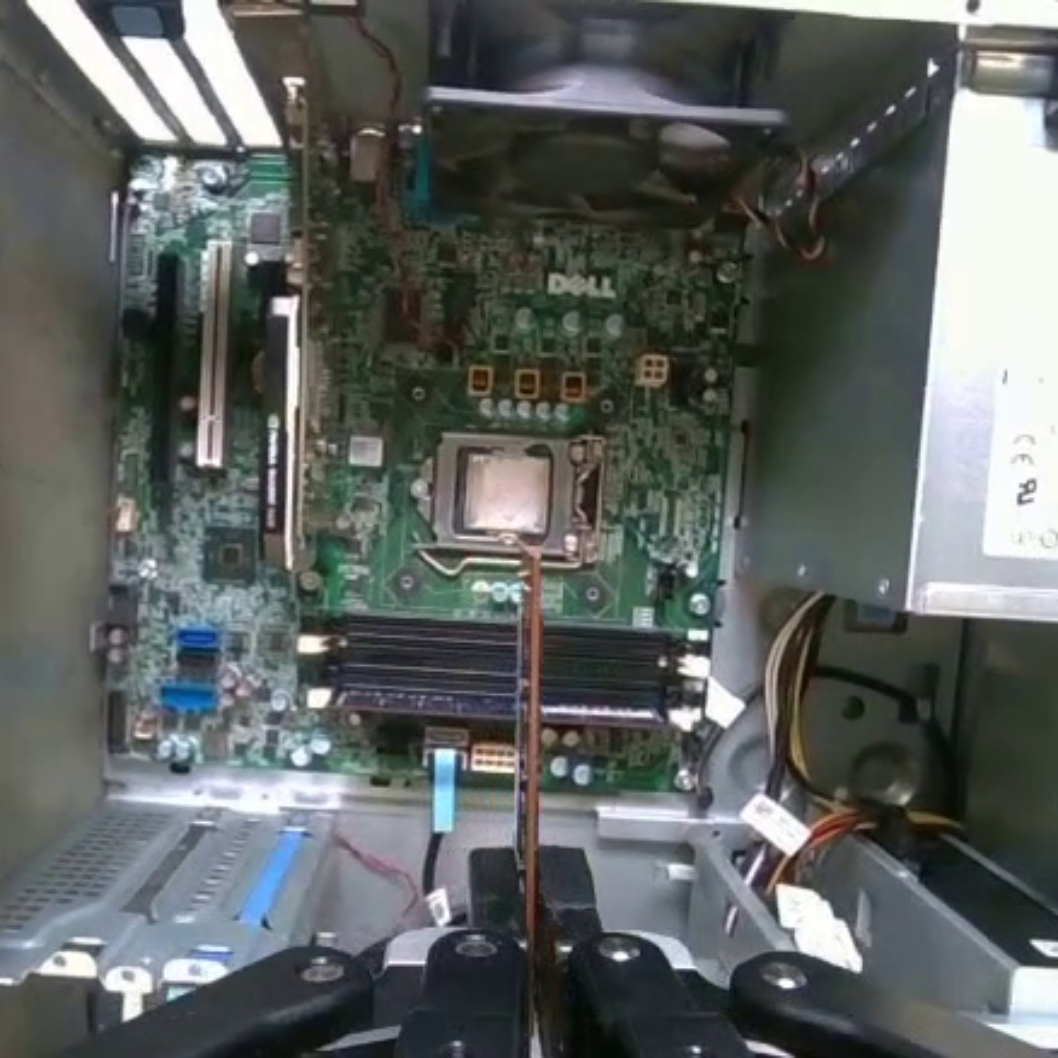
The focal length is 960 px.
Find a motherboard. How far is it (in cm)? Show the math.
Location: (385, 399)
Edge pixels: (118, 449), (723, 490)
Apparent span = √((723 − 118)² + (490 − 449)²) = 606 px
True span ≈ 24.2 cm
Distance = focal length × true span / apparent span = 960 × 24.2 / 606 = 38.3 cm
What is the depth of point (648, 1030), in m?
0.093
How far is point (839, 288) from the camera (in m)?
0.300
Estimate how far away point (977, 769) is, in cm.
37.8
